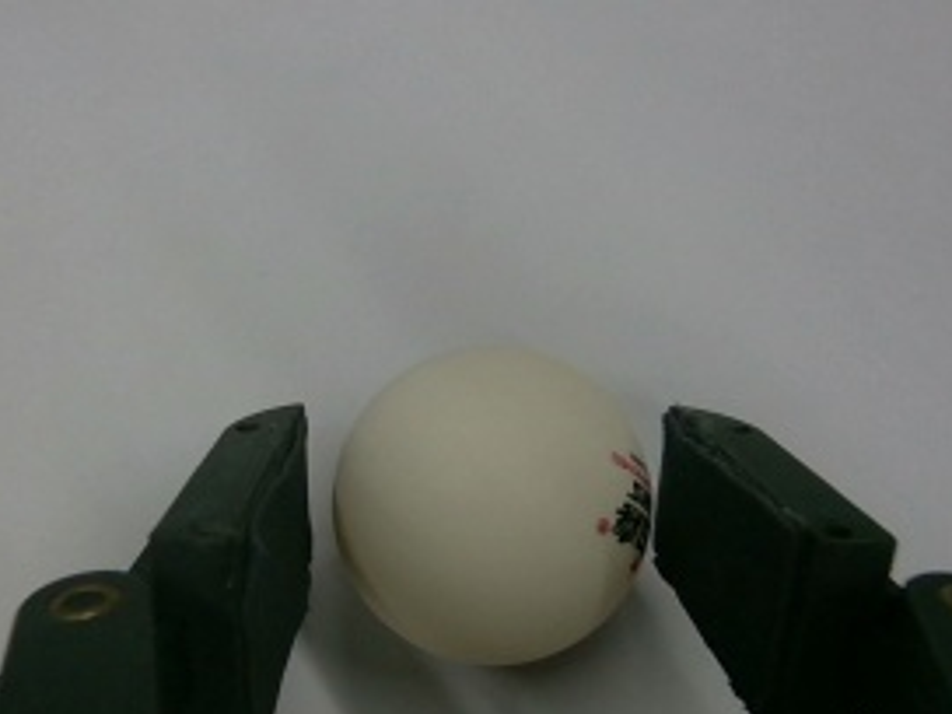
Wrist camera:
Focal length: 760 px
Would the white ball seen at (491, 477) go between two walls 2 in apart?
Yes.
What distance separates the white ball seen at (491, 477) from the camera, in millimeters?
79 mm.
